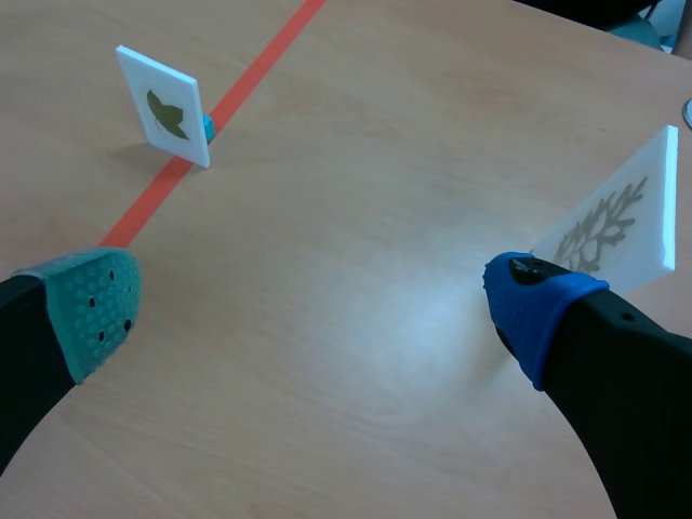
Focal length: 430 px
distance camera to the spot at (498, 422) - 11.6 inches
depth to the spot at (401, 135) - 16.1 inches
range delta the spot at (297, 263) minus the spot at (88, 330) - 9.3 inches
